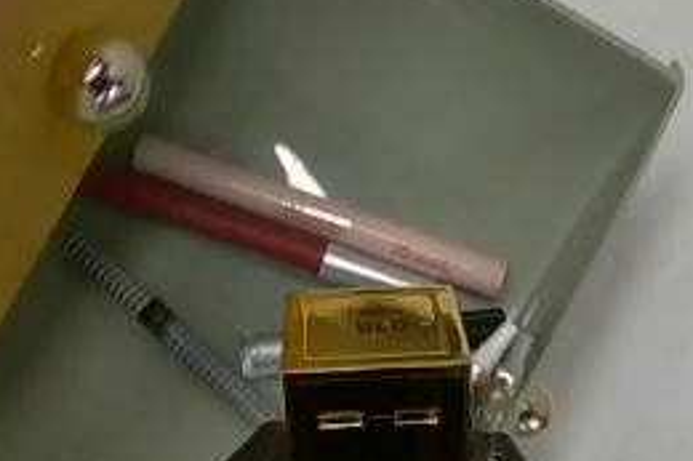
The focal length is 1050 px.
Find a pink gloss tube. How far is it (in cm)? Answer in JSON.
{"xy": [441, 259], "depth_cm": 35.4}
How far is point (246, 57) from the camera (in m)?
0.355
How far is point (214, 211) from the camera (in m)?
0.345
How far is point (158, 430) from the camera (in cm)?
34.9
